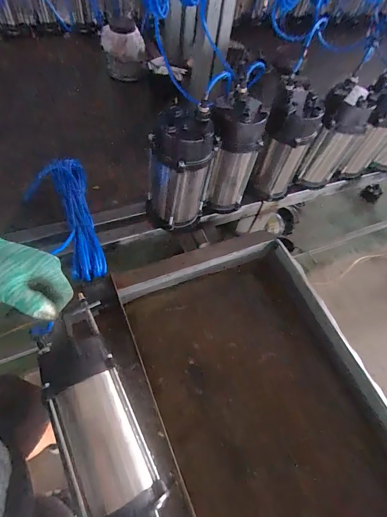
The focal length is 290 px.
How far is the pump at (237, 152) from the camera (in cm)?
67.5
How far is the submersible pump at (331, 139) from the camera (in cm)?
77.0
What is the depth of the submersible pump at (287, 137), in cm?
72.2
